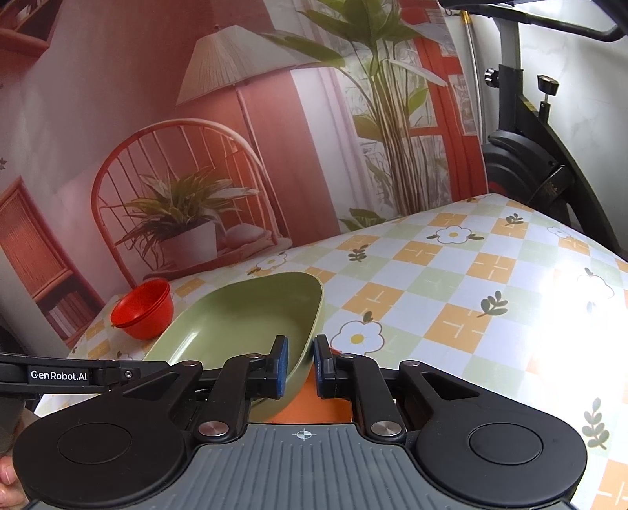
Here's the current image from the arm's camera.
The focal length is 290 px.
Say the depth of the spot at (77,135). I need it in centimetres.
44.3
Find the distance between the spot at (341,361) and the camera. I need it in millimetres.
102
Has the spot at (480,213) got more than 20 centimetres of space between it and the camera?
Yes.
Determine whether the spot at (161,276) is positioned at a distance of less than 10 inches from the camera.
No.
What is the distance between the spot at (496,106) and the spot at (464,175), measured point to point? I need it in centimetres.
51.1
